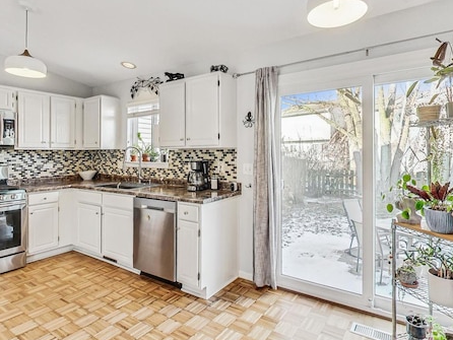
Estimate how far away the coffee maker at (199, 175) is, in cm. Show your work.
Edges: (197, 160), (197, 191)
True size ~ 35.2 cm
Apparent size = 191 - 160 = 31 px
Focal length ~ 290 px
Distance = focal length * true size / apparent size = 290 * 35.2 / 31 = 329.3 cm
